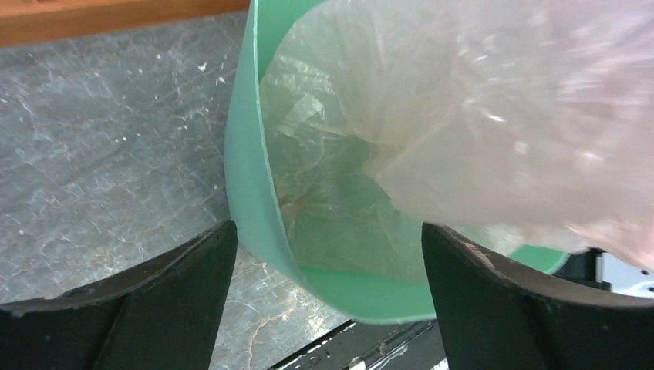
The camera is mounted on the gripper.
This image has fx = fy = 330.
<question>what depth is the spot at pixel (55,211) at</question>
<answer>around 31 centimetres</answer>
<question>Say the depth of the spot at pixel (31,190).</question>
<answer>around 31 centimetres</answer>
<question>Tell me if the spot at pixel (43,85) is farther away than the spot at pixel (145,288). Yes or no?</question>
<answer>yes</answer>
<question>camera distance: the spot at pixel (527,321) less than the spot at pixel (85,53)? Yes or no?</question>
<answer>yes</answer>
<question>Quick one: depth of the spot at pixel (19,117)?</question>
<answer>around 31 centimetres</answer>
<question>Compute the norm of the vector from the spot at pixel (527,321) to the spot at pixel (85,53).</question>
<answer>around 43 centimetres</answer>
